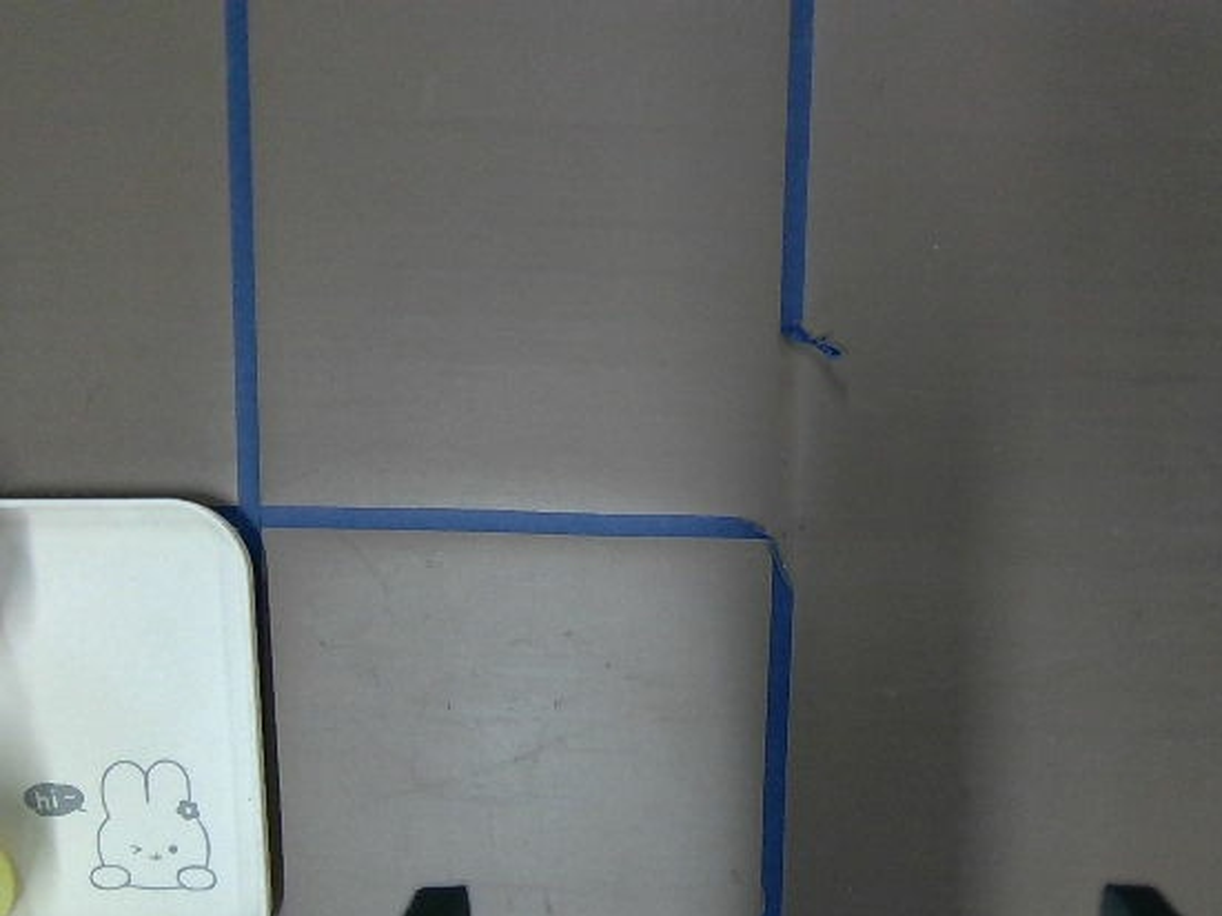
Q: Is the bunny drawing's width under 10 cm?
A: Yes
